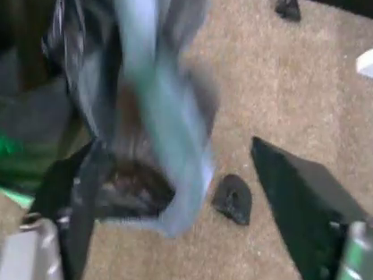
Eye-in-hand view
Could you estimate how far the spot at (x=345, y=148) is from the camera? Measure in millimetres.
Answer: around 547 millimetres
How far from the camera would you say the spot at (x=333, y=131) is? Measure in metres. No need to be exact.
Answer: around 0.55 metres
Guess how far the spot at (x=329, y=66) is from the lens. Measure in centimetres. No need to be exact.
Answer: around 60 centimetres
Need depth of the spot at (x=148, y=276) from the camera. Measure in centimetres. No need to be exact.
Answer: around 41 centimetres
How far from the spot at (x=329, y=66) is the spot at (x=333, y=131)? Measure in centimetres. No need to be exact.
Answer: around 11 centimetres
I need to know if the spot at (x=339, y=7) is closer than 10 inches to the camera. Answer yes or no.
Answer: no
